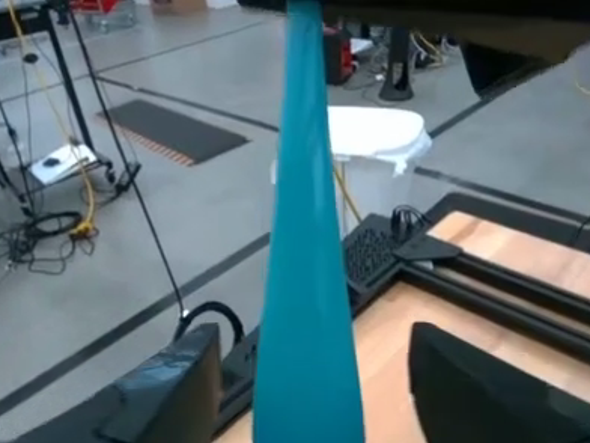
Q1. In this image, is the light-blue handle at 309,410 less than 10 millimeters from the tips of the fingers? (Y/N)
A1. N.

